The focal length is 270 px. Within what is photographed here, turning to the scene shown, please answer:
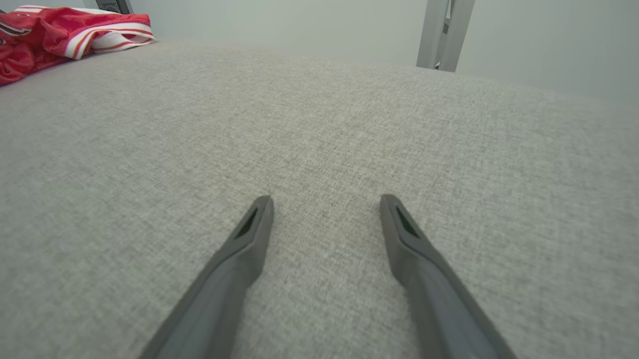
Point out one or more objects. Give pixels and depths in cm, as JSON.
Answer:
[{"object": "plain pale wall", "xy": [295, 14], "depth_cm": 62.5}]

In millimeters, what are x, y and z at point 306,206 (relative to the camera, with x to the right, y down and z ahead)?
(-5, 11, 106)

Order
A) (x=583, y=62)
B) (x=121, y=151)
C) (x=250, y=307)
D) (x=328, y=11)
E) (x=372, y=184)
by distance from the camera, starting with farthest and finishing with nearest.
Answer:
(x=328, y=11) → (x=583, y=62) → (x=121, y=151) → (x=372, y=184) → (x=250, y=307)

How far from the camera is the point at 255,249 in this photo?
0.269ft

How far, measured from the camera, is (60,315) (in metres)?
0.076

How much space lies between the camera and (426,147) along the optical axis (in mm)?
131

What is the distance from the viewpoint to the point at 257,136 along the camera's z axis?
144 millimetres

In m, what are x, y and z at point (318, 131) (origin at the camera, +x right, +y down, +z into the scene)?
(-0.001, -0.026, 0.147)

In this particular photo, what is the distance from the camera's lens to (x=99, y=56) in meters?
0.313

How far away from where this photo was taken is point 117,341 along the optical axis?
0.230ft

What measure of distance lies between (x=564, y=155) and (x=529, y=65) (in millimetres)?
467

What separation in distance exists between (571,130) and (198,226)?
189mm

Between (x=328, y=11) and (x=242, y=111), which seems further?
(x=328, y=11)

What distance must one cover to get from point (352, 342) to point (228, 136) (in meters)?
0.117

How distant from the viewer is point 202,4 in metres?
0.741

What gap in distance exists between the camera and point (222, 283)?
69mm

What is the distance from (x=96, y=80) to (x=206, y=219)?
0.235m

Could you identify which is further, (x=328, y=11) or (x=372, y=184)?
(x=328, y=11)
